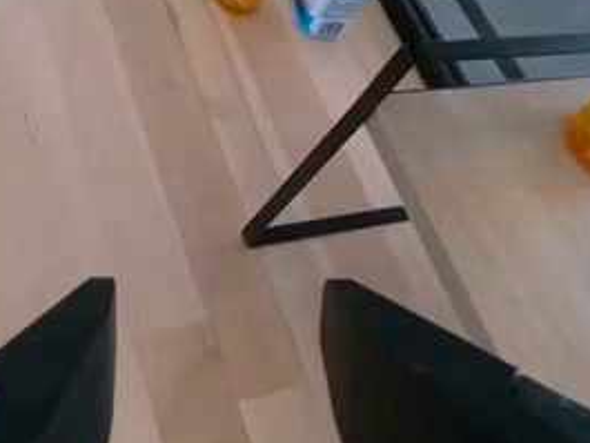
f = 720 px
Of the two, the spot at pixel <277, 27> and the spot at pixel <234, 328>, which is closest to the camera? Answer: The spot at pixel <234, 328>.
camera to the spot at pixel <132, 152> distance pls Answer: 44 centimeters.
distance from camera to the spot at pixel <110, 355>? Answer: 10 centimeters.
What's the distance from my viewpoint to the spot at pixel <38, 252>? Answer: 38 centimeters.
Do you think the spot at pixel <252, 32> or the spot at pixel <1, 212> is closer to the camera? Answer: The spot at pixel <1, 212>.
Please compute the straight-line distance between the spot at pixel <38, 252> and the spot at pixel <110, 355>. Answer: 31 centimeters.
